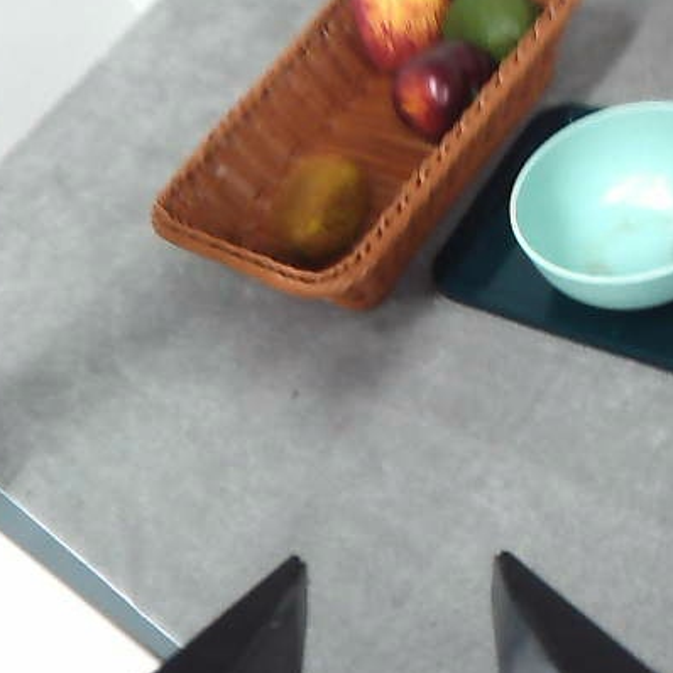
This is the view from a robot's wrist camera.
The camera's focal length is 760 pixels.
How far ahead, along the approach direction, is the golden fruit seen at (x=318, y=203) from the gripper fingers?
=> 39.0 centimeters
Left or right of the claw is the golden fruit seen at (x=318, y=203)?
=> left
